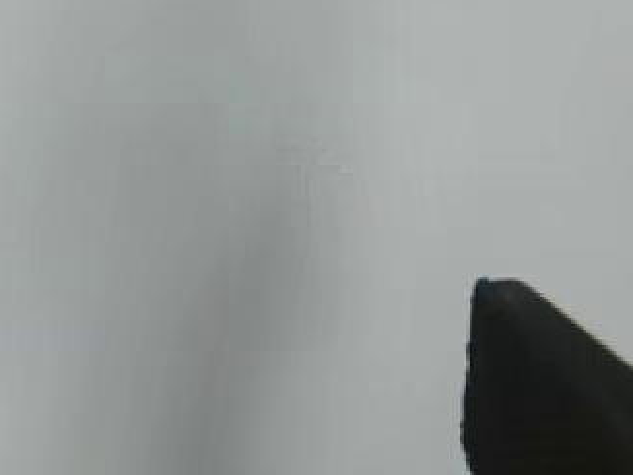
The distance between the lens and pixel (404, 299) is 36.6 centimeters.
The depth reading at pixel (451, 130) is 38.3 centimeters.
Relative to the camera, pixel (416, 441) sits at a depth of 35.9 centimeters.
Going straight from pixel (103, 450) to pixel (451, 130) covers 18.0 centimeters.
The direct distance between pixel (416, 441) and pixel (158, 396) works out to 9.6 centimeters.
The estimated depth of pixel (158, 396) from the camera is 33.5 centimeters.
